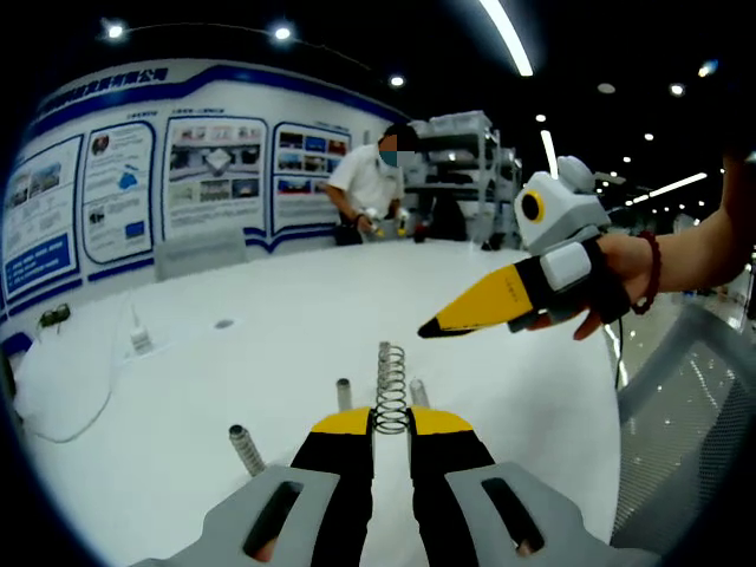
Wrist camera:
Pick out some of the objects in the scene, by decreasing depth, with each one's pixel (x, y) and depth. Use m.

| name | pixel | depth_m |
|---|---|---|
| white plastic bin | [453, 155] | 3.476 |
| white plastic bin | [506, 189] | 3.009 |
| white plastic bin | [416, 174] | 2.542 |
| white plastic bin | [422, 128] | 2.302 |
| white plastic bin | [469, 121] | 1.938 |
| grey mesh chair | [181, 256] | 0.767 |
| metal spring cylinder | [417, 389] | 0.254 |
| metal spring cylinder | [343, 384] | 0.195 |
| metal spring cylinder | [240, 438] | 0.126 |

